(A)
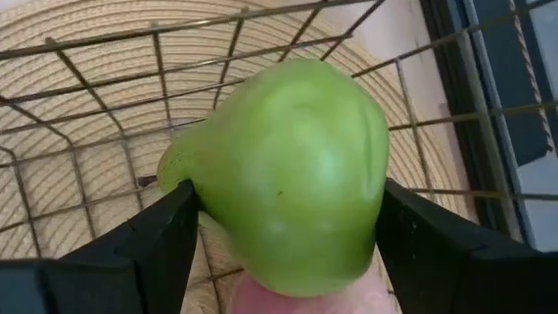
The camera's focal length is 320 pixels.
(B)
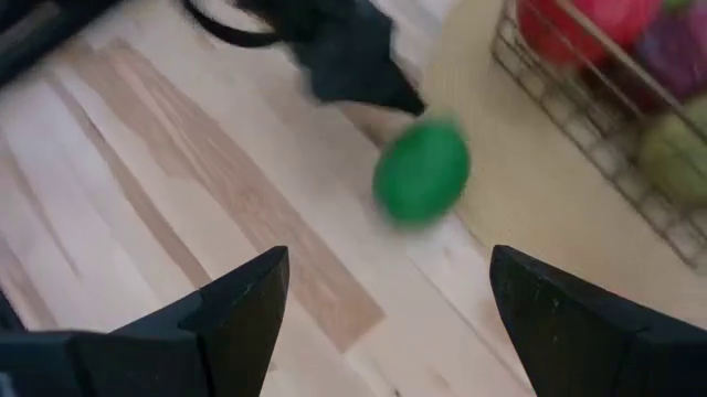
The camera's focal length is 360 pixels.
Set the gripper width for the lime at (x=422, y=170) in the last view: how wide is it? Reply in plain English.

Side to side, the width of the lime at (x=422, y=170) in the last view is about 76 millimeters.

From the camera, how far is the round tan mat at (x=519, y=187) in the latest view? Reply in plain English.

In camera coordinates, the round tan mat at (x=519, y=187) in the latest view has a depth of 298 millimeters.

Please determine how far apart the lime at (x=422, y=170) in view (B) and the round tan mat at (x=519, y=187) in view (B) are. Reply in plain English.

A straight line from the lime at (x=422, y=170) in view (B) to the round tan mat at (x=519, y=187) in view (B) would be 103 millimeters long.

